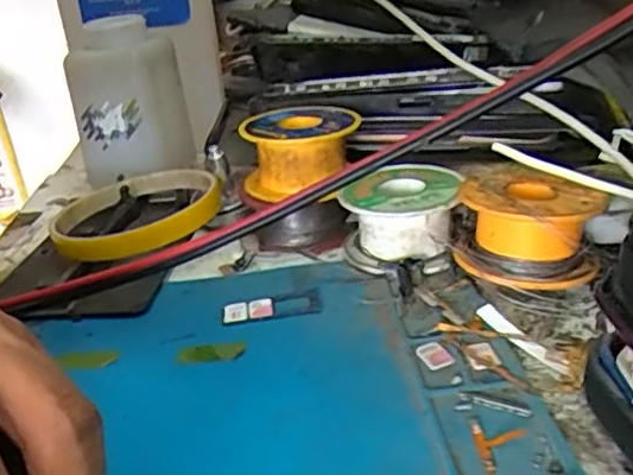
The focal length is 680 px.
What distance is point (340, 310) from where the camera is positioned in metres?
0.262

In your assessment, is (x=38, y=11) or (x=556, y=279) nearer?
(x=556, y=279)

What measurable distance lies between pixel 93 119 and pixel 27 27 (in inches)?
43.22

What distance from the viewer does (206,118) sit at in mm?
448

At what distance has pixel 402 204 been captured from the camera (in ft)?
0.904

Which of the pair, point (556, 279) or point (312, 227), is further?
point (312, 227)

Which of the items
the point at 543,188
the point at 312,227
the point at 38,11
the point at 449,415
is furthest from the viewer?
the point at 38,11

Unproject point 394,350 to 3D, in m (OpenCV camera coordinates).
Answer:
(0.027, 0.039, 0.236)

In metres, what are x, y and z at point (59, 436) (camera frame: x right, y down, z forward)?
(-0.055, 0.042, 0.142)

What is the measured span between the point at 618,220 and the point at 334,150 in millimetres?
117

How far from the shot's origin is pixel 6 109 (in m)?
1.378

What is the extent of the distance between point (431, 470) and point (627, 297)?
0.225ft

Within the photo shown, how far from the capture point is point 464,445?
192 millimetres

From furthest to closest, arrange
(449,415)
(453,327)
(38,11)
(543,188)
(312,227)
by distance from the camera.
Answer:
1. (38,11)
2. (312,227)
3. (543,188)
4. (453,327)
5. (449,415)

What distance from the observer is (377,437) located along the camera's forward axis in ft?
0.655

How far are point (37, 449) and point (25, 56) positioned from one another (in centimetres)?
136.5

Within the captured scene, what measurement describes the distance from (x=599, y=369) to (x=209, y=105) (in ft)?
1.109

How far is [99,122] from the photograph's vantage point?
382mm

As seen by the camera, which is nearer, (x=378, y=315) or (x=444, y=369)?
(x=444, y=369)

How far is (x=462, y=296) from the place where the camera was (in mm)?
260

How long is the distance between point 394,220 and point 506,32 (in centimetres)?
12.5

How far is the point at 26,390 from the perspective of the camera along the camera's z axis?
14.7 centimetres

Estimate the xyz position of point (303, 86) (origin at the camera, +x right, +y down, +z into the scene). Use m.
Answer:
(-0.007, -0.079, 0.355)
